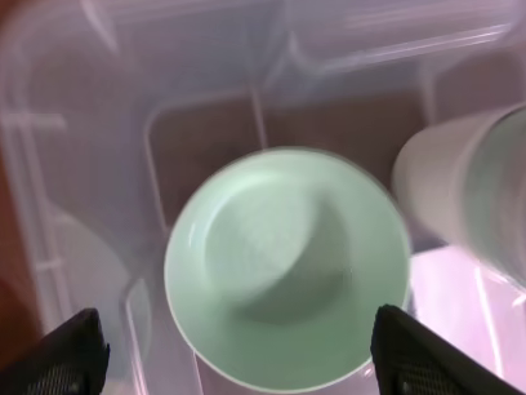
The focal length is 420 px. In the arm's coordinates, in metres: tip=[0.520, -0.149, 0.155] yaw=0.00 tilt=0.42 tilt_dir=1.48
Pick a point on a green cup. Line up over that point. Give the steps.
Green cup: at (286, 256)
Where the gripper would land: (230, 229)
Error right in the image ≈ 0.034 m
Error up in the image ≈ -0.015 m
Image right, in the arm's axes = (cos(yaw), sin(yaw)) = (cos(0.00), sin(0.00)) = (1.000, 0.000)
Image up, in the arm's axes = (-sin(yaw), cos(yaw)) = (0.000, 1.000)
Move = error right · image right + error up · image up = 0.034 · (1.000, 0.000) + (-0.015) · (0.000, 1.000) = (0.034, -0.015) m
Goal = tip + move = (0.520, -0.149) + (0.034, -0.015) = (0.554, -0.164) m
Distance to move = √(0.034² + (-0.015)²) = 0.037 m
Lined up already (within 0.02 m)? 0.037 ≥ 0.02, so no
